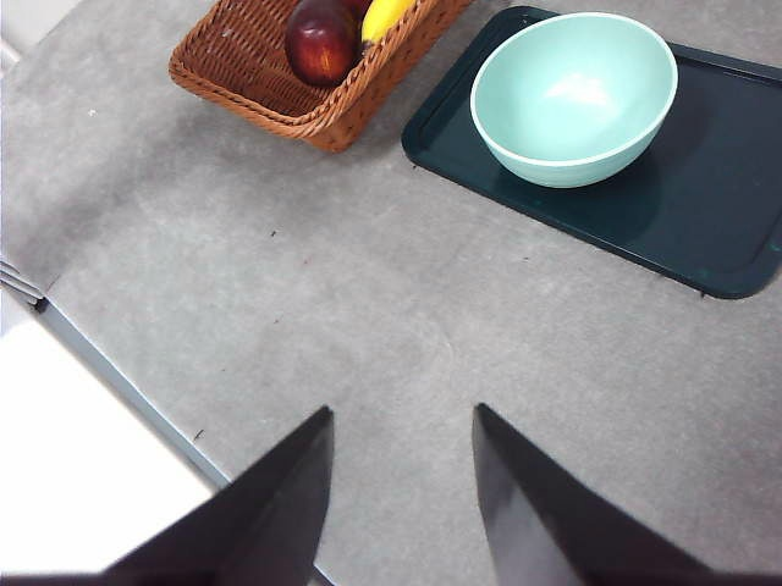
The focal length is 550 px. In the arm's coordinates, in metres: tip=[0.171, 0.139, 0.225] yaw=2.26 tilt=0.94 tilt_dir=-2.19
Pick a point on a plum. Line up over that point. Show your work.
Plum: at (320, 40)
Spot straight below the gripper: (527, 532)
Offset right in the image ≈ -0.110 m
Offset up in the image ≈ 0.342 m
Image right, in the arm's axes = (cos(yaw), sin(yaw)) = (cos(2.26), sin(2.26)) = (-0.636, 0.772)
Image up, in the arm's axes = (-sin(yaw), cos(yaw)) = (-0.772, -0.636)
Move = offset right * image right + offset up * image up = -0.110 * (-0.636, 0.772) + 0.342 * (-0.772, -0.636) = (-0.194, -0.302) m
Target = tip + move = (0.171, 0.139) + (-0.194, -0.302) = (-0.023, -0.163) m
Length of the move = sqrt((-0.194)^2 + (-0.302)^2) = 0.359 m
Lined up before moving (within 0.02 m)? 0.359 >= 0.02, so no
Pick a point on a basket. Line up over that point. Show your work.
Basket: at (307, 116)
Spot straight below the gripper: (527, 532)
Offset right in the image ≈ -0.113 m
Offset up in the image ≈ 0.262 m
Image right, in the arm's axes = (cos(yaw), sin(yaw)) = (cos(2.26), sin(2.26)) = (-0.636, 0.772)
Image up, in the arm's axes = (-sin(yaw), cos(yaw)) = (-0.772, -0.636)
Move = offset right * image right + offset up * image up = -0.113 * (-0.636, 0.772) + 0.262 * (-0.772, -0.636) = (-0.130, -0.254) m
Target = tip + move = (0.171, 0.139) + (-0.130, -0.254) = (0.041, -0.115) m
Length of the move = sqrt((-0.130)^2 + (-0.254)^2) = 0.285 m
Lined up before moving (within 0.02 m)? 0.285 >= 0.02, so no
